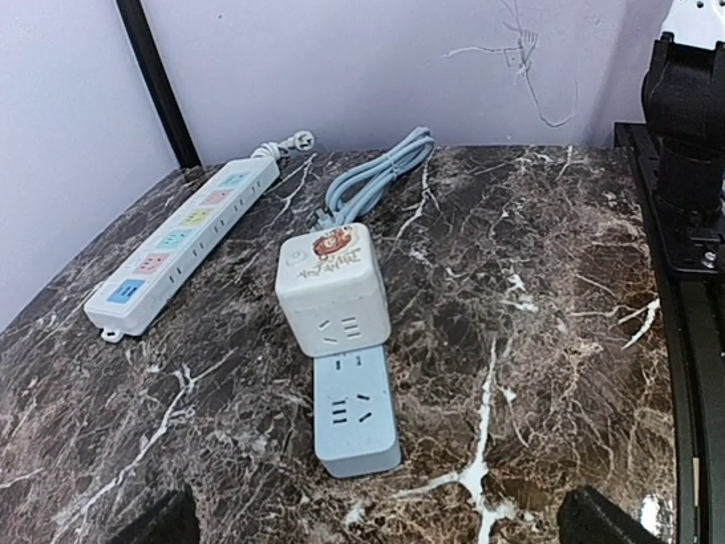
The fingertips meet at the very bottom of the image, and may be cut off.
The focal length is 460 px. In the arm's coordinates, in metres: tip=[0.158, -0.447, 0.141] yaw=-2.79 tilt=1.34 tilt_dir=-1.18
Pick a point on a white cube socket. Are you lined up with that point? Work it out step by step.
White cube socket: pixel (329, 289)
Spot straight below the gripper: below the picture
Offset right in the picture ≈ -0.037 m
Offset up in the picture ≈ 0.151 m
Picture right, in the arm's axes = (cos(yaw), sin(yaw)) = (cos(-2.79), sin(-2.79)) = (-0.939, -0.344)
Picture up, in the arm's axes = (-sin(yaw), cos(yaw)) = (0.344, -0.939)
Move = offset right · picture right + offset up · picture up = -0.037 · (-0.939, -0.344) + 0.151 · (0.344, -0.939) = (0.087, -0.129) m
Target = tip + move = (0.158, -0.447) + (0.087, -0.129) = (0.245, -0.576) m
Distance to move = √(0.087² + (-0.129)²) = 0.156 m
Lined up (within 0.02 m)? 0.156 ≥ 0.02, so no
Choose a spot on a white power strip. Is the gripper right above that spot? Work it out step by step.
White power strip: pixel (133, 296)
Spot straight below the gripper: below the picture
Offset right in the picture ≈ -0.251 m
Offset up in the picture ≈ 0.255 m
Picture right, in the arm's axes = (cos(yaw), sin(yaw)) = (cos(-2.79), sin(-2.79)) = (-0.939, -0.344)
Picture up, in the arm's axes = (-sin(yaw), cos(yaw)) = (0.344, -0.939)
Move = offset right · picture right + offset up · picture up = -0.251 · (-0.939, -0.344) + 0.255 · (0.344, -0.939) = (0.323, -0.153) m
Target = tip + move = (0.158, -0.447) + (0.323, -0.153) = (0.481, -0.600) m
Distance to move = √(0.323² + (-0.153)²) = 0.357 m
Lined up (within 0.02 m)? 0.357 ≥ 0.02, so no
